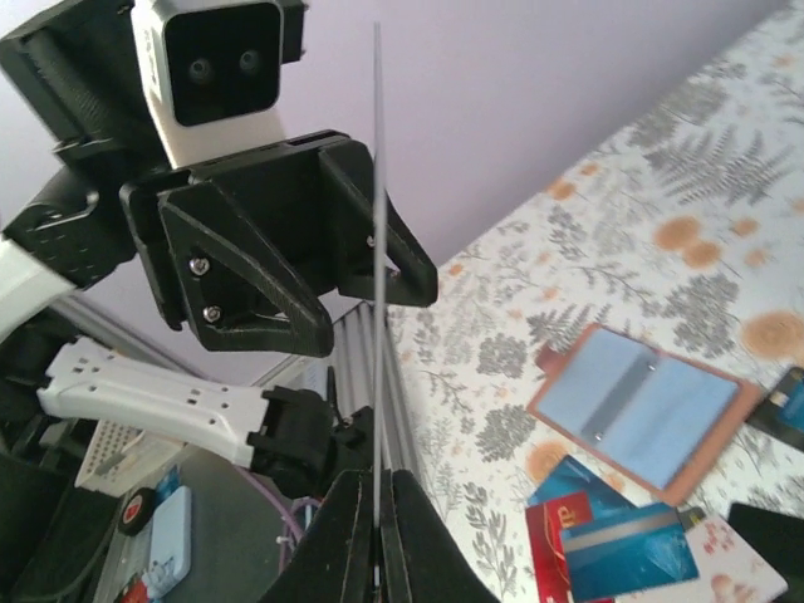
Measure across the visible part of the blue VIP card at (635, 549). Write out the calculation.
Physical span ≈ 8.3 cm
Edge pixels: (567, 565), (685, 539)
Span in pixels = √((685 − 567)² + (565 − 539)²) = 121 px
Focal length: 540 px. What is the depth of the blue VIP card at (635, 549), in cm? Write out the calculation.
Depth = focal length × physical span ÷ span in pixels = 540 × 8.3 ÷ 121 = 37.0 cm
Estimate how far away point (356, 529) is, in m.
0.070
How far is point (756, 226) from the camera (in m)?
0.456
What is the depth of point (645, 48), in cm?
64.4
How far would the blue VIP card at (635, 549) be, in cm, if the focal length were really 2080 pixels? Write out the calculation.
Depth = focal length × physical span ÷ span in pixels = 2080 × 8.3 ÷ 121 = 142.7 cm
